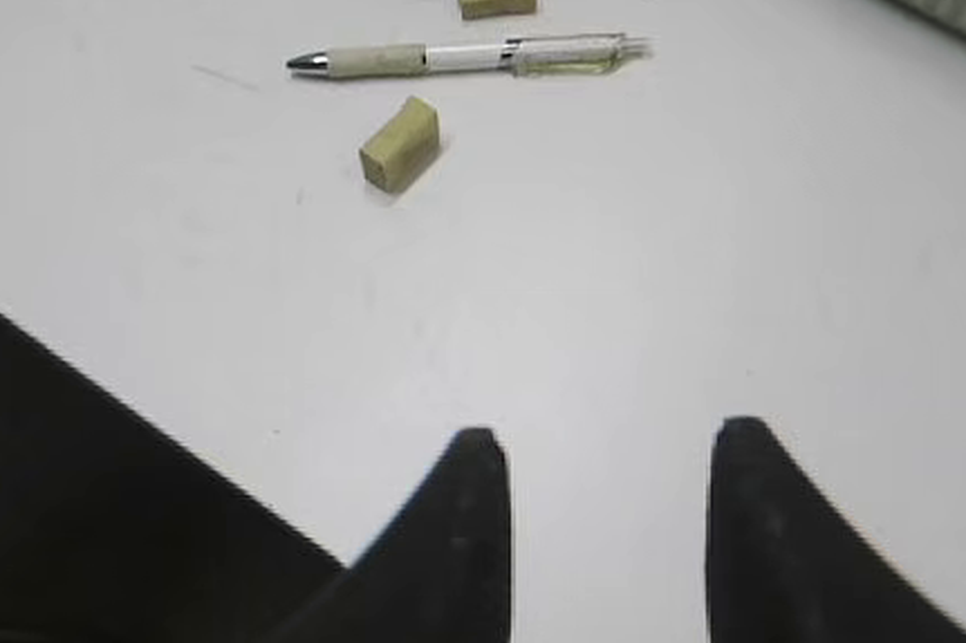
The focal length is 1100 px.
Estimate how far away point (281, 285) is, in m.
0.397
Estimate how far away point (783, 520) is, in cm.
9.5
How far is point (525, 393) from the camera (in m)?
0.385
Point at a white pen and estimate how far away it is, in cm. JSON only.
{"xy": [568, 52], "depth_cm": 45.0}
